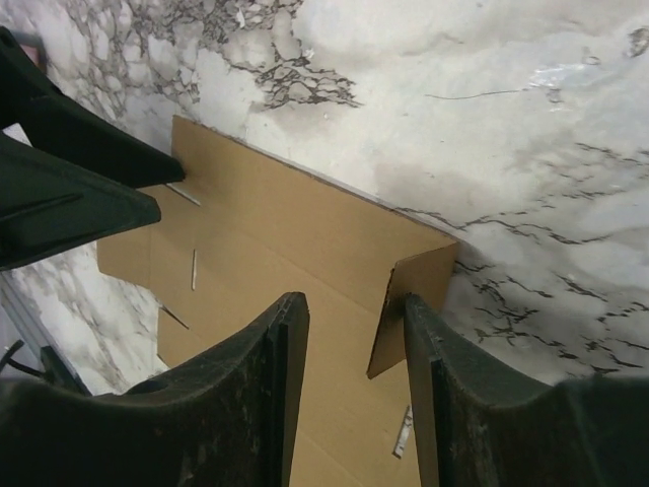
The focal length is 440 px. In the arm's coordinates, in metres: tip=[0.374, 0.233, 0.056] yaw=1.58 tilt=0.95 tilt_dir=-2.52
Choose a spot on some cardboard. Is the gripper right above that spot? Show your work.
Cardboard: pixel (264, 233)
Going straight down, the gripper lands at: (419, 281)
Error right in the picture: about -0.098 m
Error up in the picture: about 0.013 m
Picture right, in the arm's axes = (cos(yaw), sin(yaw)) = (cos(1.58), sin(1.58)) = (-0.009, 1.000)
Picture up, in the arm's axes = (-sin(yaw), cos(yaw)) = (-1.000, -0.009)
Move = error right * picture right + error up * picture up = -0.098 * (-0.009, 1.000) + 0.013 * (-1.000, -0.009) = (-0.012, -0.098) m
Goal = tip + move = (0.374, 0.233) + (-0.012, -0.098) = (0.362, 0.135) m
Distance to move = sqrt((-0.012)^2 + (-0.098)^2) = 0.099 m
Lined up (within 0.02 m)? 0.099 >= 0.02, so no
